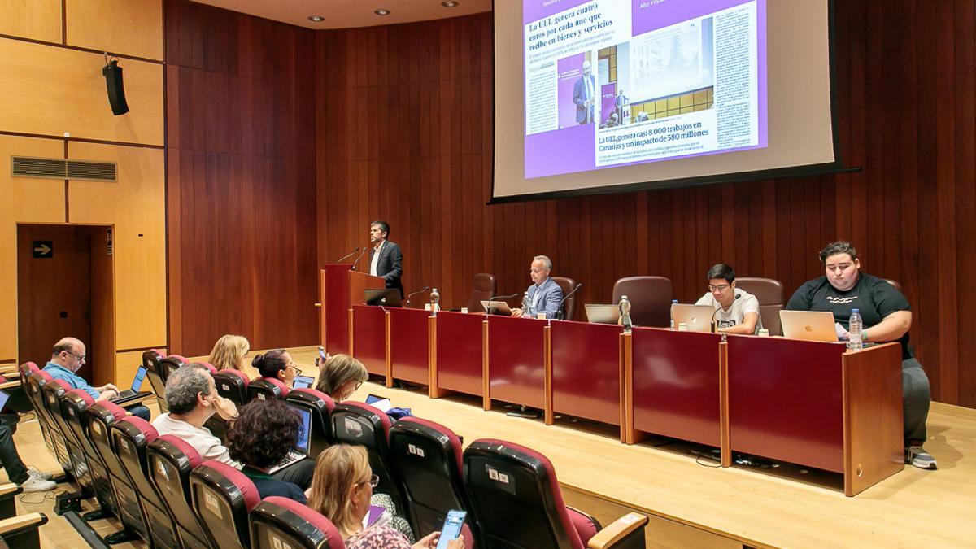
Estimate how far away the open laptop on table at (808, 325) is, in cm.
293.0
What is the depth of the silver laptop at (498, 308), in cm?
460.2
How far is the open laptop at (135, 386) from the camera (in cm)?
379.9
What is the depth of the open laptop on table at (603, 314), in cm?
389.5
